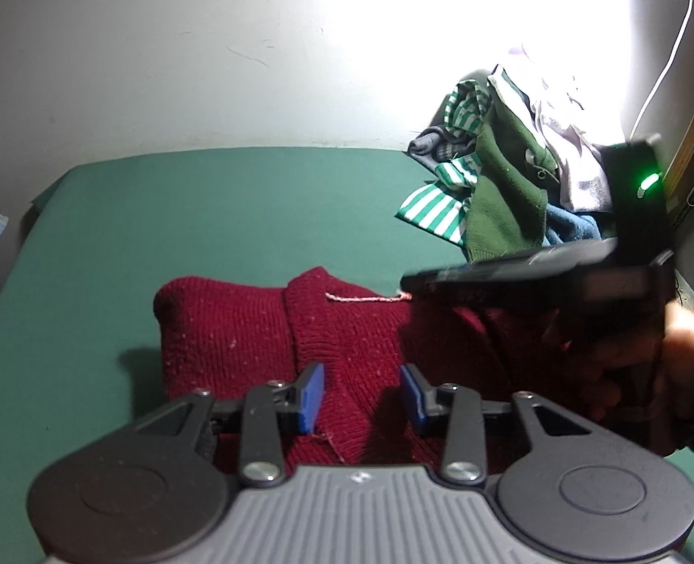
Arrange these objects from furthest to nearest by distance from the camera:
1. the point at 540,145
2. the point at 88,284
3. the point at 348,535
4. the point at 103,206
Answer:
the point at 540,145 > the point at 103,206 > the point at 88,284 > the point at 348,535

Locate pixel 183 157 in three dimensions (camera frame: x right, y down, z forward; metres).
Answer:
(-0.219, -0.167, 0.404)

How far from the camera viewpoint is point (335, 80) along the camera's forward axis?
423mm

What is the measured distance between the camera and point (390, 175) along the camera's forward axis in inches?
17.80

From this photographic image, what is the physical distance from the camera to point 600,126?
1.113ft

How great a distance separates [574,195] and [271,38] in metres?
0.424

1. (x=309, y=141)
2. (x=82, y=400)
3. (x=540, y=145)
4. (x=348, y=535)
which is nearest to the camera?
(x=348, y=535)

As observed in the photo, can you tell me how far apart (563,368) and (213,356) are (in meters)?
0.189

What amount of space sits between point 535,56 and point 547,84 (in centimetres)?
6.2

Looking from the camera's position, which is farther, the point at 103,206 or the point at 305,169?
the point at 305,169

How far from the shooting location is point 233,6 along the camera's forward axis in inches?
12.02

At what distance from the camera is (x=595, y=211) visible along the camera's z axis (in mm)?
369

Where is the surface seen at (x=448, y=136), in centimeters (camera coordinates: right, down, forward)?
(15.8, -23.1, 49.7)

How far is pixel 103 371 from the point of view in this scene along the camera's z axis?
7.21 inches

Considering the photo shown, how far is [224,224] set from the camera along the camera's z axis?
0.315 meters

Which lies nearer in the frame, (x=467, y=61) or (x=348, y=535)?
(x=348, y=535)

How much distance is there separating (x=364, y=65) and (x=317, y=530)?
50.8 cm

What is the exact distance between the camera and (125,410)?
0.557 ft

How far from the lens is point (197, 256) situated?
10.93 inches

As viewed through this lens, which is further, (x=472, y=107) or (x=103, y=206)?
(x=472, y=107)

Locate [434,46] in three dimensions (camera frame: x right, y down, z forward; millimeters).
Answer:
(125, -353, 417)

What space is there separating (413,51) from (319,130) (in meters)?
0.185

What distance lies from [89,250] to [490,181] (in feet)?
1.466
